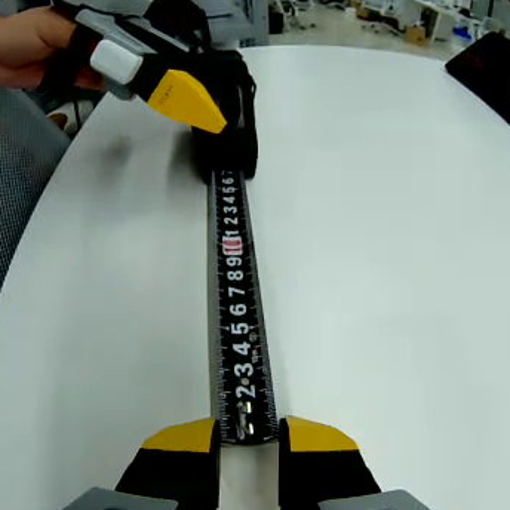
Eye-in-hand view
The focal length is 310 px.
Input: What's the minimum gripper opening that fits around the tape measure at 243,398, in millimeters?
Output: It's about 23 millimeters across.
